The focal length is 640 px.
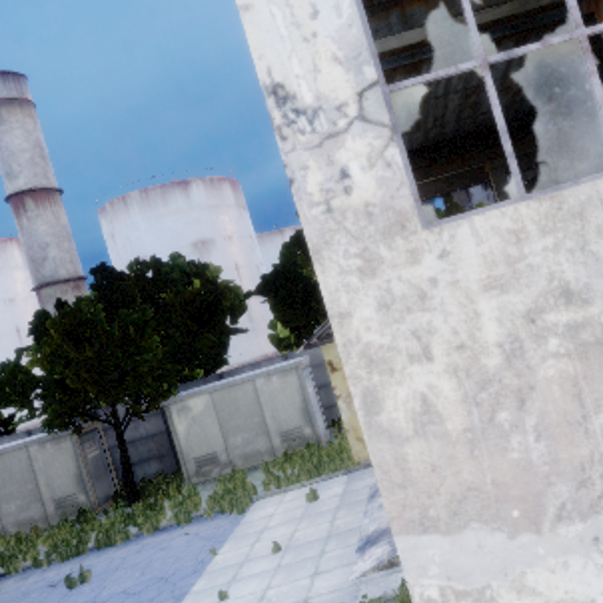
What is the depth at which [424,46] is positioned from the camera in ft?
46.1

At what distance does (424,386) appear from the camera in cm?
543

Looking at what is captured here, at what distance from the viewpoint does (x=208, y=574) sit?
15.4 meters

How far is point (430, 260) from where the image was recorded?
213 inches

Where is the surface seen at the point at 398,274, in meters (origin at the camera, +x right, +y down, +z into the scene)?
(0.87, -0.23, 5.45)

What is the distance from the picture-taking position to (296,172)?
220 inches

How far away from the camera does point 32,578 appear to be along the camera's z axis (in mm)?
20505

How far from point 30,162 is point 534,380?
3269 inches

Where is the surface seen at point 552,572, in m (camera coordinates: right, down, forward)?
(2.18, 2.34, 5.27)

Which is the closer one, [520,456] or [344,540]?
[520,456]

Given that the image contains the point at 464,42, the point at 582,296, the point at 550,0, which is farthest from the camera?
the point at 464,42

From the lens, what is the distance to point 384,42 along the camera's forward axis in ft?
27.7

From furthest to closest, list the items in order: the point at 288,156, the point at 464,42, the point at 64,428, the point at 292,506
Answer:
1. the point at 64,428
2. the point at 292,506
3. the point at 464,42
4. the point at 288,156

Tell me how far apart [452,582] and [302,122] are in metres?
4.17

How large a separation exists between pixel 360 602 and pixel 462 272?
721cm

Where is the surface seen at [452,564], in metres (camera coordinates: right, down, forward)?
(1.33, 2.26, 5.42)

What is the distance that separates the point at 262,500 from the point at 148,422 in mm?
11340

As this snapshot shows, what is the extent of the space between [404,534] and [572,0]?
4.93 metres

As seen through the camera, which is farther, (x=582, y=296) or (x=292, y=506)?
(x=292, y=506)

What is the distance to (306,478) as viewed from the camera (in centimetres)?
2029

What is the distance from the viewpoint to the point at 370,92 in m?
5.46

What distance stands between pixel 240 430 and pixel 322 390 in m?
4.70
